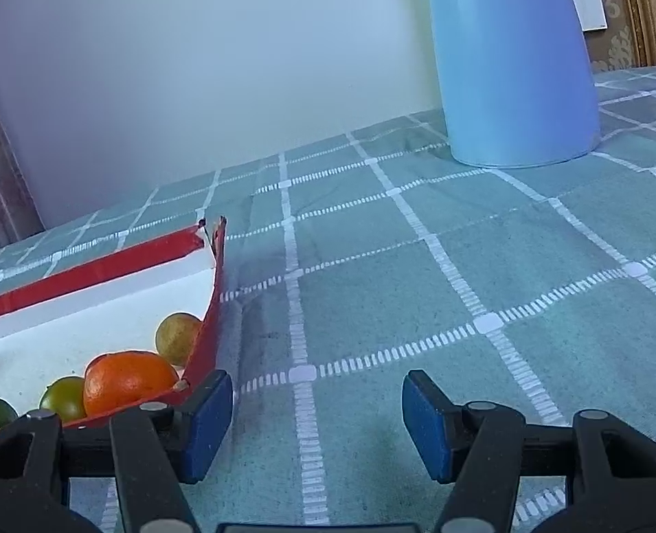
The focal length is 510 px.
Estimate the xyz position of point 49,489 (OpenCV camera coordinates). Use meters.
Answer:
(-0.042, 0.034, 0.064)

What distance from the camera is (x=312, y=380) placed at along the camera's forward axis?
232 mm

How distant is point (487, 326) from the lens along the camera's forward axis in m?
0.234

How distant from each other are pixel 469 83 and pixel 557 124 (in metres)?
0.083

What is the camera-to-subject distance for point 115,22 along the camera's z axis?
1062 mm

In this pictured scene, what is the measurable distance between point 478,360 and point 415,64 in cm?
93.9

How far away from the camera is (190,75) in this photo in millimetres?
1105

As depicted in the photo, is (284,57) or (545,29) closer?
(545,29)

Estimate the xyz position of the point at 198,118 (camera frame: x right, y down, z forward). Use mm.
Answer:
(-304, -348, 1150)

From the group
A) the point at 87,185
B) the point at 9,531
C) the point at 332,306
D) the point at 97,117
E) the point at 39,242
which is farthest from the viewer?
the point at 87,185

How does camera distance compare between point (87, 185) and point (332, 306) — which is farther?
point (87, 185)

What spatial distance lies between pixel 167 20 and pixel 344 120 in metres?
0.476

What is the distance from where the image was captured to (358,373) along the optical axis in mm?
229

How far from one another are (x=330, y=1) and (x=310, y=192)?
2.326 ft

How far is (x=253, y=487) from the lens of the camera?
0.181 m

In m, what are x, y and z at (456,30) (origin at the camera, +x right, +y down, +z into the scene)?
(0.110, -0.200, 0.397)

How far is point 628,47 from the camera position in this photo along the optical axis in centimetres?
81.2

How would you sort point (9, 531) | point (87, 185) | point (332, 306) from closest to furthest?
point (9, 531), point (332, 306), point (87, 185)

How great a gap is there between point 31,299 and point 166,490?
36.5 centimetres

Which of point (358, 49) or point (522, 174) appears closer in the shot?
point (522, 174)

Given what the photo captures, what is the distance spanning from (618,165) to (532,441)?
13.64 inches

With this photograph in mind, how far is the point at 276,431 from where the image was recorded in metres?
0.207

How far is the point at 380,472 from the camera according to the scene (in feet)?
0.571
